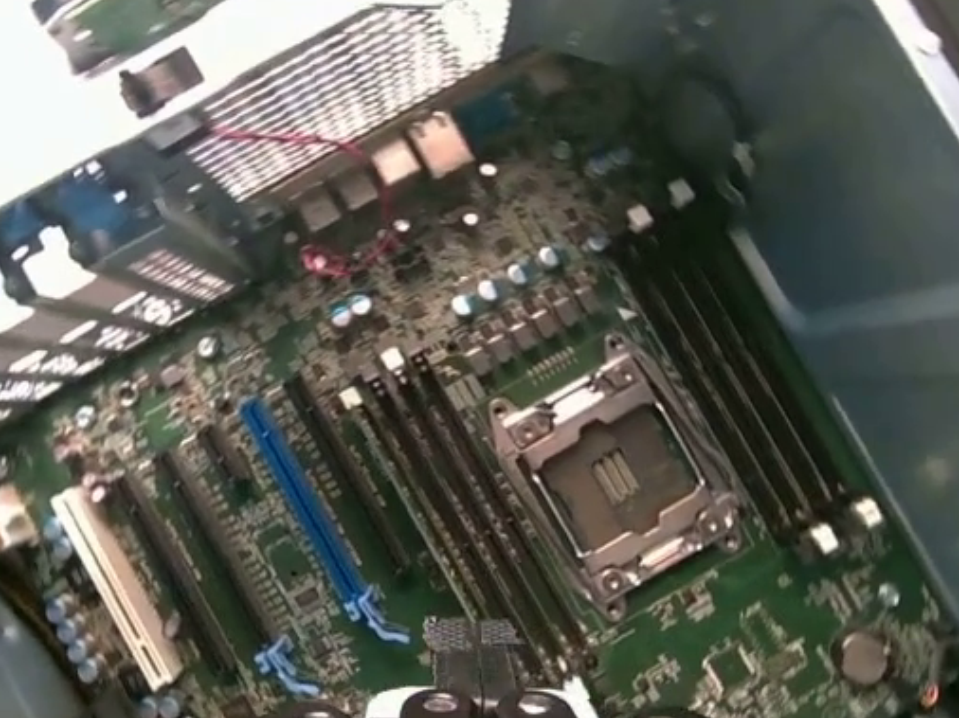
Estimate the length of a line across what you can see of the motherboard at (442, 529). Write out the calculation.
Real size ≈ 30.9 cm
Edge pixels: (121, 692), (791, 354)
Size in pixels = √((791 - 121)² + (692 - 354)²) = 750 px
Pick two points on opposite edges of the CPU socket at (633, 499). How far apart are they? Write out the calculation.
Real size ≈ 8.4 cm
Edge pixels: (567, 387), (674, 566)
Size in pixels = √((674 - 567)² + (566 - 387)²) = 209 px
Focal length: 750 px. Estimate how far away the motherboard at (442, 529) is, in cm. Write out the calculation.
Distance = focal length × real size / size in pixels = 750 × 30.9 / 750 = 30.9 cm
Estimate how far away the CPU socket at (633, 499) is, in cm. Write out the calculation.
Distance = focal length × real size / size in pixels = 750 × 8.4 / 209 = 30.1 cm
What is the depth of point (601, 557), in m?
0.301
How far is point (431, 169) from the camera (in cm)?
28.6
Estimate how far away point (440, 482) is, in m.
0.307
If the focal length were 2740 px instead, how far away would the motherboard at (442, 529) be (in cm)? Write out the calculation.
Distance = focal length × real size / size in pixels = 2740 × 30.9 / 750 = 112.9 cm
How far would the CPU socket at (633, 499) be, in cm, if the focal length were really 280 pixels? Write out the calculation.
Distance = focal length × real size / size in pixels = 280 × 8.4 / 209 = 11.3 cm
